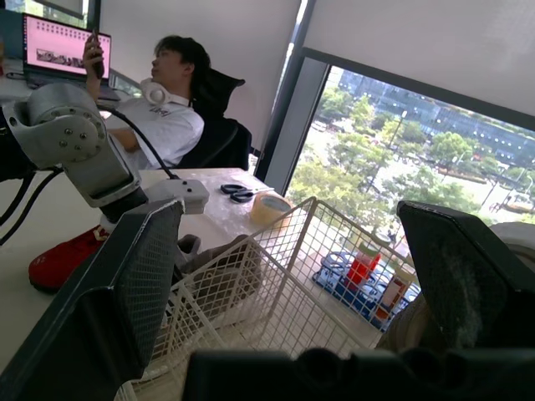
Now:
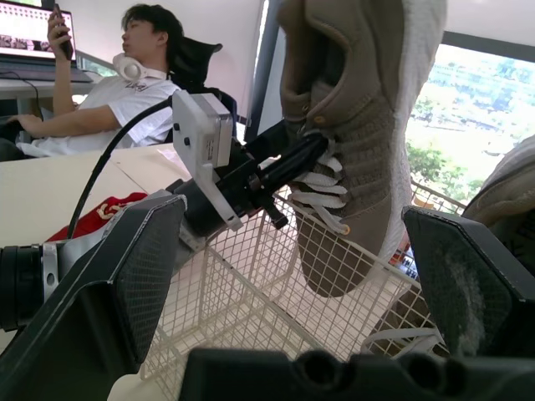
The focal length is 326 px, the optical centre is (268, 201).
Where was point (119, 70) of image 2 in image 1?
[145, 94]
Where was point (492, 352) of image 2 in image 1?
on the gripper
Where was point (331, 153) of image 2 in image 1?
moved
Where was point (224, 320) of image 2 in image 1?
hidden
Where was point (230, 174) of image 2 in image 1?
moved
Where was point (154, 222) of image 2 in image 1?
on the gripper
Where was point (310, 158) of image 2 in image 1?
moved
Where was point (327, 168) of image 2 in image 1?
moved
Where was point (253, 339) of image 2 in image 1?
hidden
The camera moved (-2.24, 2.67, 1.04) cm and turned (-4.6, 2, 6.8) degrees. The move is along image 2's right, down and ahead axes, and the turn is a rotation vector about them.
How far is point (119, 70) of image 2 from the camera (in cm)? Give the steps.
Match in image 1: (145, 94)
Lens distortion: small
With the camera's turn undone = (145, 94) rotated by (4.6, -2, -6.8) degrees = (114, 79)
Shift in y = 79 - 70 = 9 px, too small to triangulate
Estimated depth ≈ 100.5 cm
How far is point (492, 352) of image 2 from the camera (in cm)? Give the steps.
Match in image 1: it moves with the camera, so can't triangulate
Estimated depth ≈ 6.1 cm
